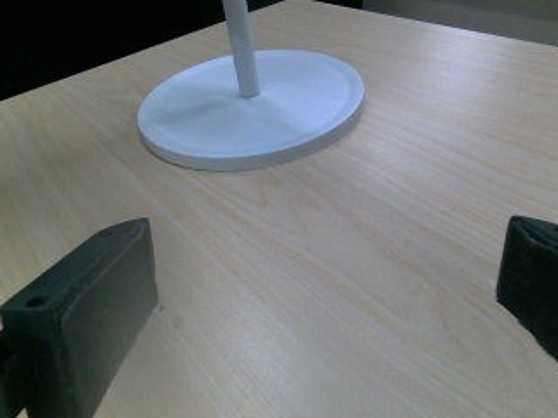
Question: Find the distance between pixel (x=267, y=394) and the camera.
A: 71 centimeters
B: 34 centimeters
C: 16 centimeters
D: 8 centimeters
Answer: C: 16 centimeters

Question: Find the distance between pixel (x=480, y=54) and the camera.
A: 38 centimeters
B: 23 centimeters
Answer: A: 38 centimeters

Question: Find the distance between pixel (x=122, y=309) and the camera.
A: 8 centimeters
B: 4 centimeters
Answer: A: 8 centimeters

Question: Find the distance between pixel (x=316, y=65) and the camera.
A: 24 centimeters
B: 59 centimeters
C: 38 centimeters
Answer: C: 38 centimeters

